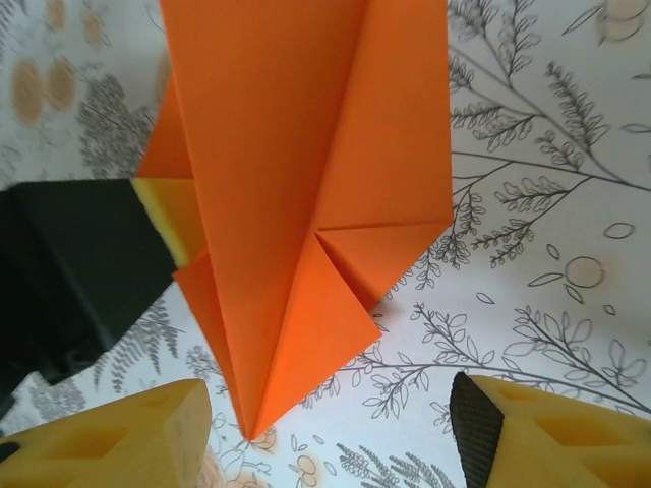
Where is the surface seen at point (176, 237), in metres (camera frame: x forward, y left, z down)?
(0.137, 0.053, -0.002)

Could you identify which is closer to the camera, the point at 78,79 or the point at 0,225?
the point at 0,225

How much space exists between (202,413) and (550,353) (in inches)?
3.84

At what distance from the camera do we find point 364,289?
14.1 cm

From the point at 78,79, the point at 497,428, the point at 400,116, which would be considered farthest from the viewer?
the point at 78,79

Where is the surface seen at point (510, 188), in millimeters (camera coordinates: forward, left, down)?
(117, -54, -16)

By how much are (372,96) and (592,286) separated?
0.086 metres

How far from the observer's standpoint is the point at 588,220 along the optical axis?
0.353 ft

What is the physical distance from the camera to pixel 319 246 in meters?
0.142

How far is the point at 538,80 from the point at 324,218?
0.076 meters

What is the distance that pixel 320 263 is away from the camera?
0.468 ft

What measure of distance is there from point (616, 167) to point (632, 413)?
67 millimetres

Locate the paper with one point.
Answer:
(295, 183)

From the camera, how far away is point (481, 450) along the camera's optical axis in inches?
3.06

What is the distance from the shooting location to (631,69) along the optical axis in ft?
0.327

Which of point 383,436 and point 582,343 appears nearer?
point 582,343

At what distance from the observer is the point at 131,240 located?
0.131 metres

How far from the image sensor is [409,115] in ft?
0.415
